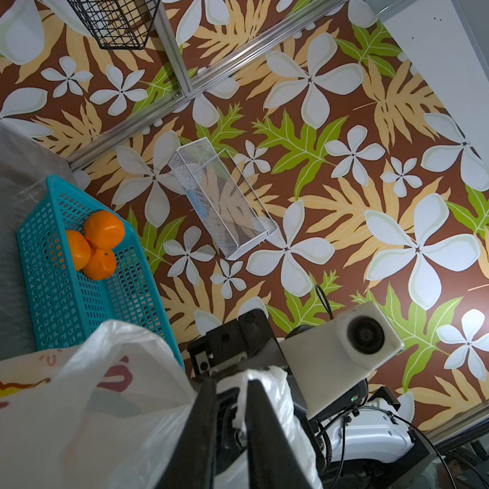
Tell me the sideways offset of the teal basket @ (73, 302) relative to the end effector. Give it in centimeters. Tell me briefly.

About 20.7 centimetres left.

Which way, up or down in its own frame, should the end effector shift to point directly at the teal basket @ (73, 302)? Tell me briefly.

Shift down.

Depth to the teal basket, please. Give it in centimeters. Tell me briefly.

Estimated at 36.1 centimetres.

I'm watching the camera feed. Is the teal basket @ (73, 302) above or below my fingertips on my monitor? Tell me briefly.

In the image, the teal basket @ (73, 302) is above the fingertips.

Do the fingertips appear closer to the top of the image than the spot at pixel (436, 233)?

No.

